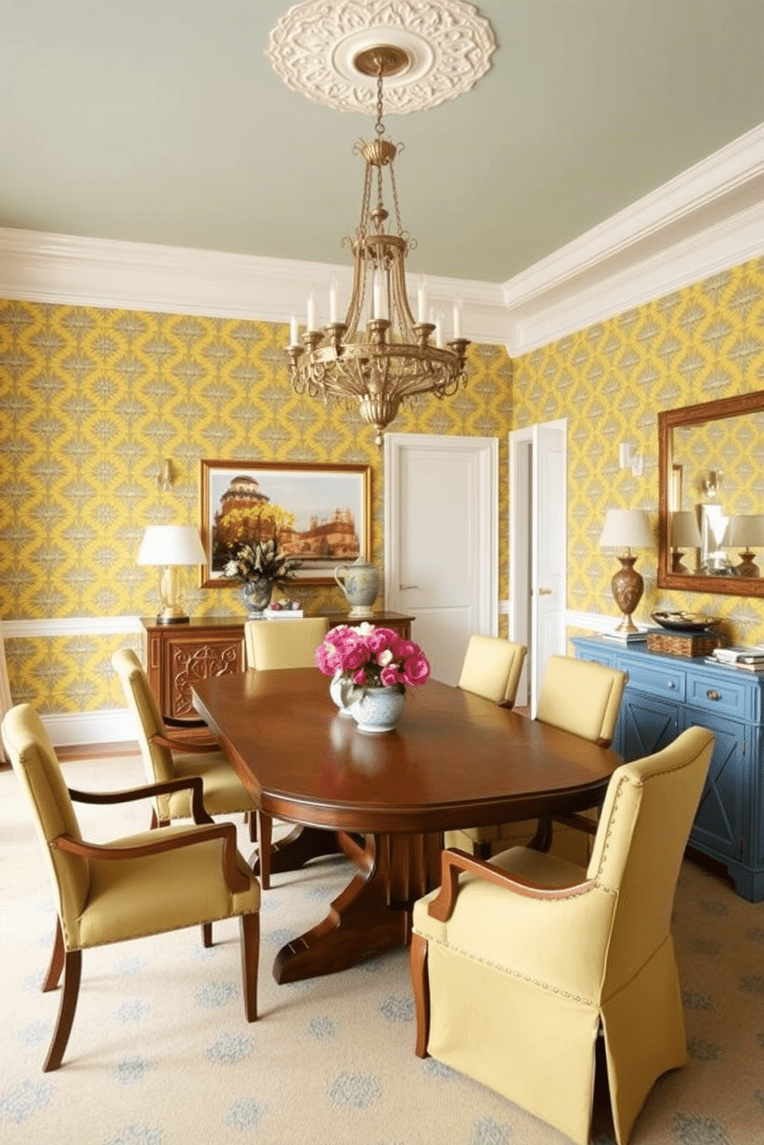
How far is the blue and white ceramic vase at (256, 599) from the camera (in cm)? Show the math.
Edges: (258, 579), (258, 619)
Real size ≈ 26.5 cm
Apparent size = 619 - 579 = 40 px
Focal length ≈ 820 px
Depth = focal length * real size / apparent size = 820 * 26.5 / 40 = 543.2 cm
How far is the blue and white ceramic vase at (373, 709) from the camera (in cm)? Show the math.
Edges: (349, 708), (403, 708)
Real size ≈ 18.3 cm
Apparent size = 403 - 349 = 54 px
Depth = focal length * real size / apparent size = 820 * 18.3 / 54 = 277.9 cm
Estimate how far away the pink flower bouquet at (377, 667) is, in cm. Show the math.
Edges: (323, 673), (418, 644)
Real size ≈ 33.2 cm
Apparent size = sqrt((418 - 323)^2 + (673 - 644)^2) = 99 px
Depth = focal length * real size / apparent size = 820 * 33.2 / 99 = 275.0 cm
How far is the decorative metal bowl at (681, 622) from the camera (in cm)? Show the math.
Edges: (651, 617), (721, 621)
Real size ≈ 34.8 cm
Apparent size = sqrt((721 - 651)^2 + (621 - 617)^2) = 70 px
Depth = focal length * real size / apparent size = 820 * 34.8 / 70 = 407.7 cm
